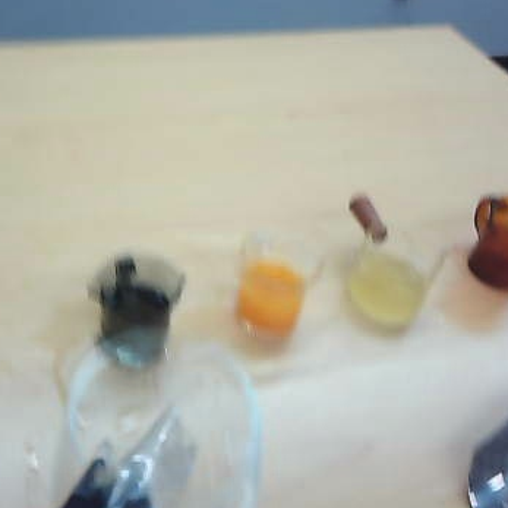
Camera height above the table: 39.6 cm
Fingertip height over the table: 30.4 cm
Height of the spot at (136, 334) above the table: 3.3 cm
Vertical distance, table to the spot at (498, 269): 2.1 cm
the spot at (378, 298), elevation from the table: 2.0 cm
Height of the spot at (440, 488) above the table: 0.0 cm
